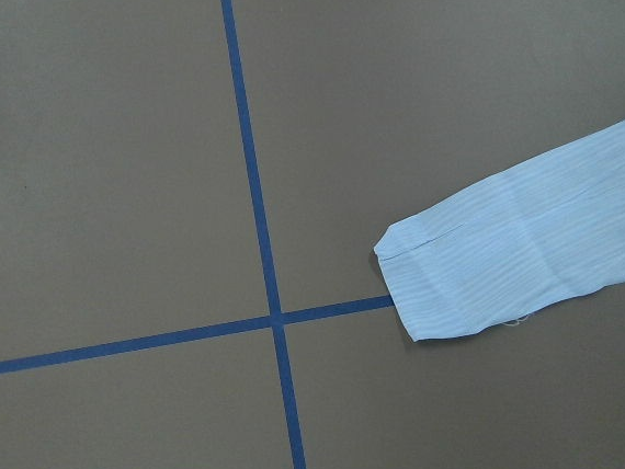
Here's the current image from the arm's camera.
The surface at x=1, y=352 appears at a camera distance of 17.1 in.
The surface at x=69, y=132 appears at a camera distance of 18.7 in.
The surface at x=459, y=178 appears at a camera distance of 18.4 in.
